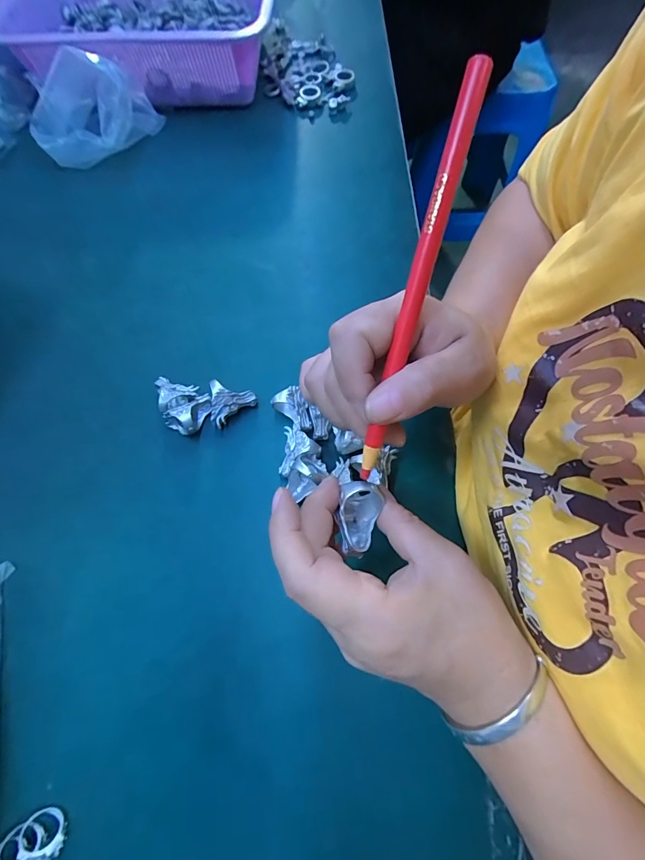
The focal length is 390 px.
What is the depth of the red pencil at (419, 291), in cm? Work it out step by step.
Edge pixels: (484, 53), (365, 480)
Actual span across the view ≈ 18.9 cm
Span in the image = √((484 - 365)² + (480 - 53)²) = 443 px
Depth = focal length × actual span / span in the image = 390 × 18.9 / 443 = 16.6 cm
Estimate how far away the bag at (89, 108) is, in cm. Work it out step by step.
Edge pixels: (58, 48), (138, 142)
Actual span across the view ≈ 13.0 cm
Span in the image = √((138 - 58)² + (142 - 48)²) = 123 px
Depth = focal length × actual span / span in the image = 390 × 13.0 / 123 = 41.2 cm
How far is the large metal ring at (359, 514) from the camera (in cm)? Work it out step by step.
Edge pixels: (364, 480), (351, 557)
Actual span across the view ≈ 4.0 cm
Span in the image = √((364 - 351)² + (557 - 480)²) = 78 px
Depth = focal length × actual span / span in the image = 390 × 4.0 / 78 = 20.0 cm
